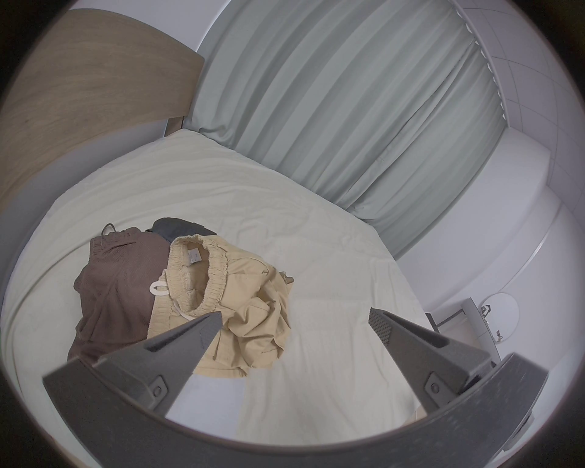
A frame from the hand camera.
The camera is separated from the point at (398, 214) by 1.554 metres.
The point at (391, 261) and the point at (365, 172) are 0.781 metres apart.
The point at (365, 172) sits 1.189 metres from the camera.
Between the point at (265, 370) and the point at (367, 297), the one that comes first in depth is the point at (265, 370).
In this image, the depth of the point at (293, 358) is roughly 0.297 metres.
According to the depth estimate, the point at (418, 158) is 1.109 metres from the camera.
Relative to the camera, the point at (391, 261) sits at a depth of 1.201 metres.
